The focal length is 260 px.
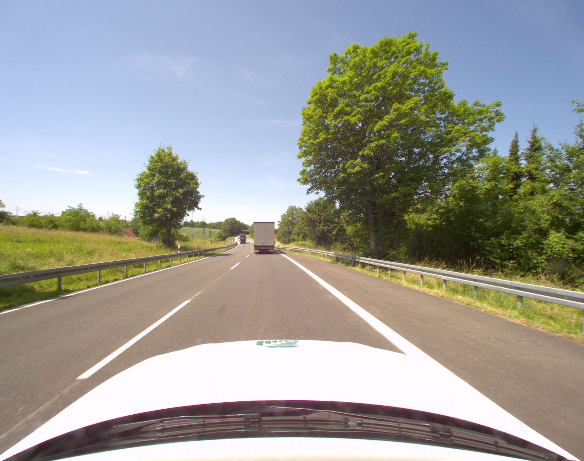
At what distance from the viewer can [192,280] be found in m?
9.62

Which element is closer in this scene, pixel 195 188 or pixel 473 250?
pixel 473 250

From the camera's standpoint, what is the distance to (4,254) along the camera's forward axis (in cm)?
1083

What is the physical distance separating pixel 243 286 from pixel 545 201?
14.0 meters

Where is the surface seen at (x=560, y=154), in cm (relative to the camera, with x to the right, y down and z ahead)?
(1213, -338, 1305)

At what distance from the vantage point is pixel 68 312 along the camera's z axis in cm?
524

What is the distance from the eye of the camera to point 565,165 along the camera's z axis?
12.5m

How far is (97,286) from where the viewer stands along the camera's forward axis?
8.38m

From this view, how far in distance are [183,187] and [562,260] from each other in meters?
28.1

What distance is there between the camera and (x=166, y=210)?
25.8 metres

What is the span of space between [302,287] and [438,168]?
11.8 m

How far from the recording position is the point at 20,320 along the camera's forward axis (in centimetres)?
456

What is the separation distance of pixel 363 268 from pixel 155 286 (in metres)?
11.5

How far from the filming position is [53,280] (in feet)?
31.4

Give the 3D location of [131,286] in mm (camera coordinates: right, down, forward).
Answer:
(-5487, 1879, 8500)

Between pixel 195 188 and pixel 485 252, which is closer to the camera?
pixel 485 252

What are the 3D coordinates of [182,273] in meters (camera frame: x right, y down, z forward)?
(-5.13, 1.97, 11.87)

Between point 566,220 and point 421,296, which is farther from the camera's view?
point 566,220

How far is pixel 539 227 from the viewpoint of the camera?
14972 millimetres

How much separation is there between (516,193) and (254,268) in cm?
1912

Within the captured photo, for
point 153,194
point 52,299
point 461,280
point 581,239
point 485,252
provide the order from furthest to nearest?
point 153,194 > point 485,252 > point 581,239 > point 461,280 > point 52,299

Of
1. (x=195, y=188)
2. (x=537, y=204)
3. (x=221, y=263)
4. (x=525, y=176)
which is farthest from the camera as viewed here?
(x=195, y=188)

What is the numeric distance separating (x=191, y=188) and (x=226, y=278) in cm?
2488
